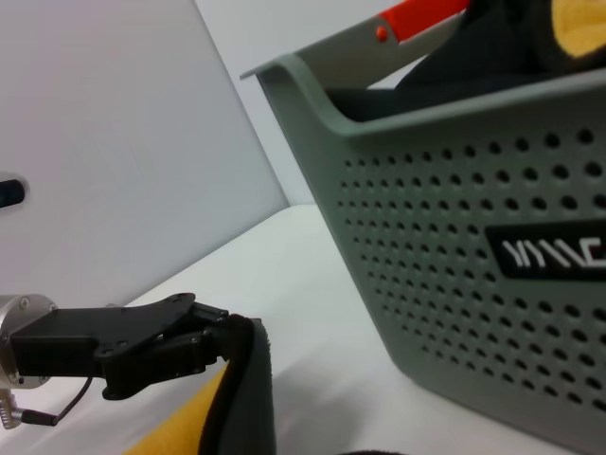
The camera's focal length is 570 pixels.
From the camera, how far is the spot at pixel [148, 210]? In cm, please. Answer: Around 77.2 cm
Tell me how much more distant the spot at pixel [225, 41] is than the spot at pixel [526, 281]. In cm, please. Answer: Around 57.1 cm
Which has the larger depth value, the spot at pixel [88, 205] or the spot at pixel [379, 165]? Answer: The spot at pixel [88, 205]
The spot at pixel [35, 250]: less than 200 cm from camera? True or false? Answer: True
